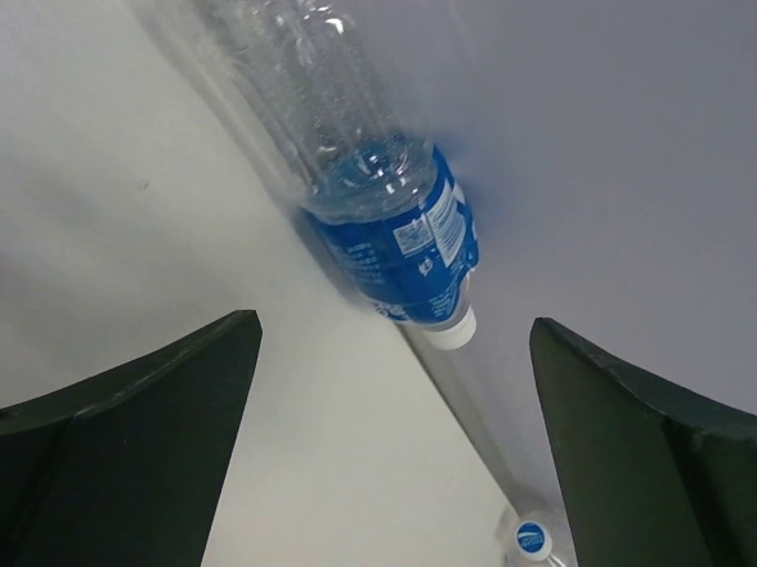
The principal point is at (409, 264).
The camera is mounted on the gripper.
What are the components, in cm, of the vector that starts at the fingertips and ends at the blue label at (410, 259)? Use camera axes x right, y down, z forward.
0.5, -1.9, 5.8
